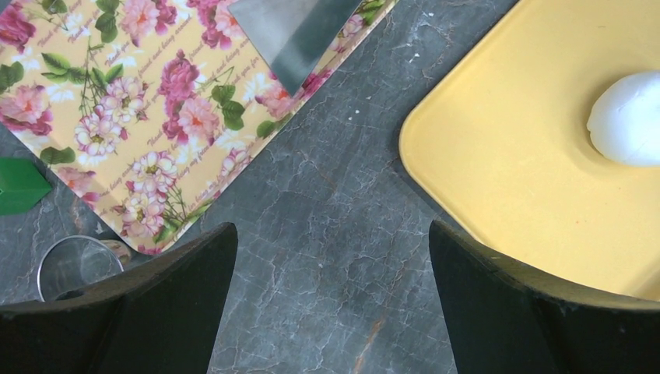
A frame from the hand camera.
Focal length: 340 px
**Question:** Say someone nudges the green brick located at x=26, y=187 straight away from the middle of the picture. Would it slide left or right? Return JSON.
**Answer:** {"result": "left"}

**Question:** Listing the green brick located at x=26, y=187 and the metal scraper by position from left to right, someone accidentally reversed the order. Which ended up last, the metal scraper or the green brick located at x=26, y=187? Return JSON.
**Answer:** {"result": "the green brick"}

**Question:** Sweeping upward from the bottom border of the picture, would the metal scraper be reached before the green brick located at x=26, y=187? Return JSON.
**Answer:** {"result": "no"}

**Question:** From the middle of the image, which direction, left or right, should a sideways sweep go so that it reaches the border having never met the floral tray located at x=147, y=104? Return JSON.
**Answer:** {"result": "right"}

